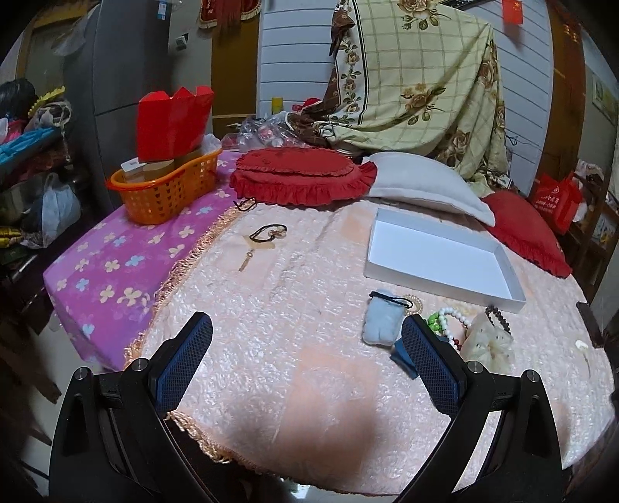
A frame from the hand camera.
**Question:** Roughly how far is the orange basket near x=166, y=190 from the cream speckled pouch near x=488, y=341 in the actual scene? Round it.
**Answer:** Roughly 0.65 meters.

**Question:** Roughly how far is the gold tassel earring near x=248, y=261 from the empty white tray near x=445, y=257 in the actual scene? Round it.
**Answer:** Roughly 0.39 meters.

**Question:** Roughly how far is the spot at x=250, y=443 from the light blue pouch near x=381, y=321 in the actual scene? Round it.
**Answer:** Roughly 0.21 meters.

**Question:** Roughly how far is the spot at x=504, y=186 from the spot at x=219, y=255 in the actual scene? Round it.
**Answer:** Roughly 1.31 meters.

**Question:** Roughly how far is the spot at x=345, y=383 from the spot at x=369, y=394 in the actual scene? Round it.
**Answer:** Roughly 0.03 meters.

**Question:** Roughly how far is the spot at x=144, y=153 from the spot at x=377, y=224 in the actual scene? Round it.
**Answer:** Roughly 0.57 meters.

